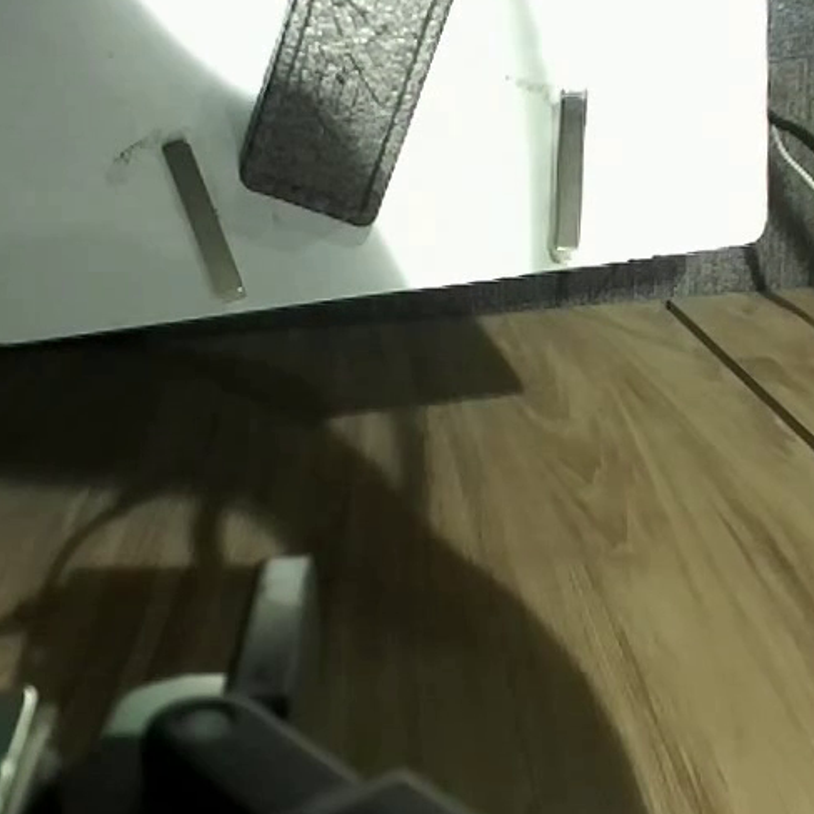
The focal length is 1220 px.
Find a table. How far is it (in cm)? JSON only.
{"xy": [35, 157], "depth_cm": 44.6}
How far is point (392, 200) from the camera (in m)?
0.443
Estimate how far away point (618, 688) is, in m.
0.573
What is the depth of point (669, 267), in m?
1.254
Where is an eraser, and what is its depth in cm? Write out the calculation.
Position in the image: (371, 39)
Edge pixels: (291, 4), (436, 53)
Size in pixels = √((436 − 291)² + (53 − 4)²) = 153 px
Actual size ≈ 5.1 cm
Distance = focal length × actual size / size in pixels = 1220 × 5.1 / 153 = 40.7 cm
